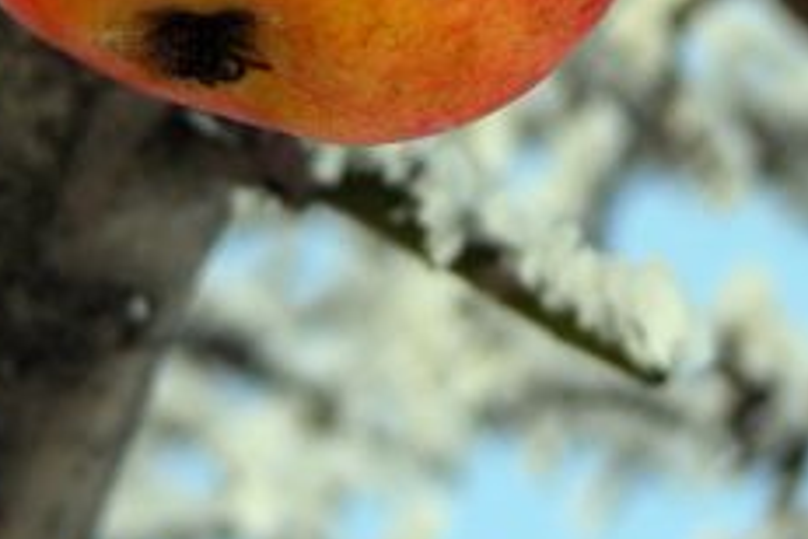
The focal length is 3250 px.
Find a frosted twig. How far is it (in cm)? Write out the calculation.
Location: (494, 253)
Edge pixels: (236, 138), (690, 348)
Apparent size = √((690 - 236)² + (348 - 138)²) = 500 px
Physical size ≈ 5.7 cm
Distance = focal length × physical size / apparent size = 3250 × 5.7 / 500 = 37.0 cm
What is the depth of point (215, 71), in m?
0.299
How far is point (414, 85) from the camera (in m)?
0.294
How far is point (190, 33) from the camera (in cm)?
29.6
